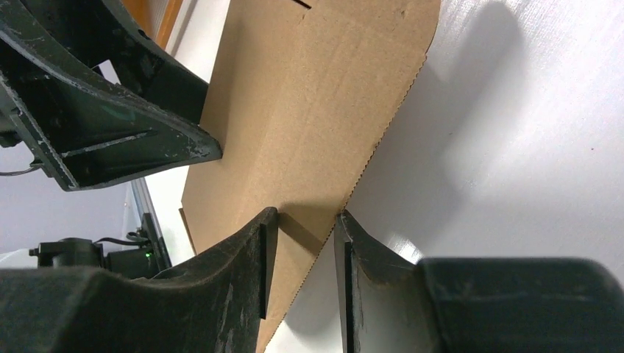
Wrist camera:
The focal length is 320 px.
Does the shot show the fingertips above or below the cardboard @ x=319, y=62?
Below.
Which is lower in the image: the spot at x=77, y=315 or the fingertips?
The spot at x=77, y=315.
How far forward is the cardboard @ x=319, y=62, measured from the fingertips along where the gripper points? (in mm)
36 mm.
